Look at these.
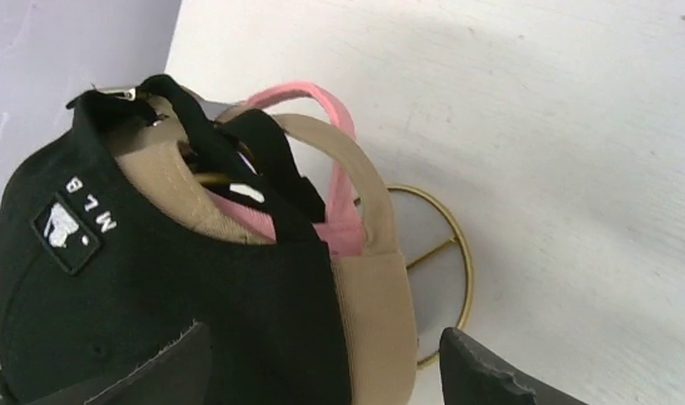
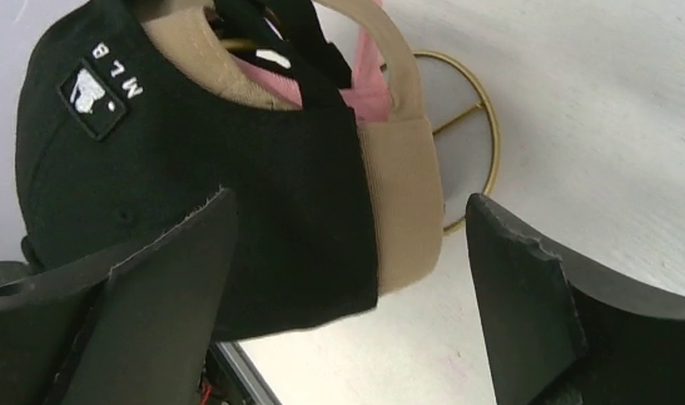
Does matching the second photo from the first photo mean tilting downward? Yes.
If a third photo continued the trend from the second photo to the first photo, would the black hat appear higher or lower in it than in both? Lower.
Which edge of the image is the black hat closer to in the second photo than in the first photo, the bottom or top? Top.
